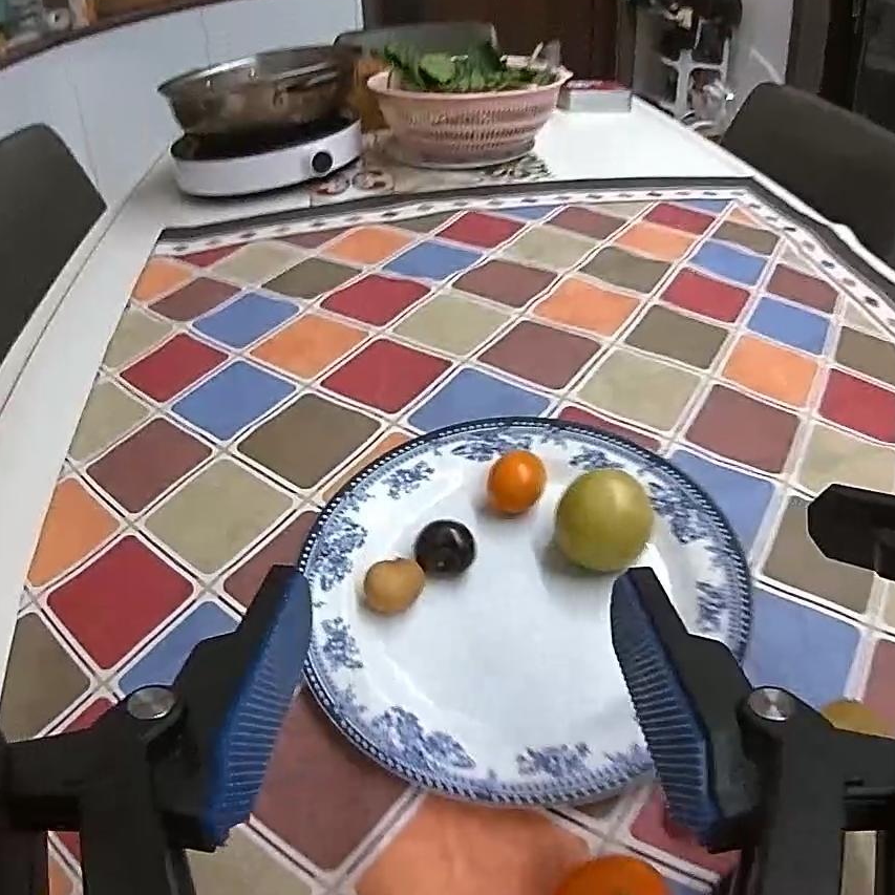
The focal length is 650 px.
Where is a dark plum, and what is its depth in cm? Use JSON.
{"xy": [445, 546], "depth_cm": 29.5}
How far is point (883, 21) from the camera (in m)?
1.252
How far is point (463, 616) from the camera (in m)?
0.289
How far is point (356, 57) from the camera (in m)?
0.691
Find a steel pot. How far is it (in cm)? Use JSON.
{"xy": [264, 119], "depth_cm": 65.7}
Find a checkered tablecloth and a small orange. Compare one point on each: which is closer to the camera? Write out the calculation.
Checkered tablecloth: pixel (490, 323), depth ≈ 48.0 cm
Small orange: pixel (516, 483), depth ≈ 32.2 cm
Compare the depths: 32.2 < 48.0
Closer to the camera: small orange
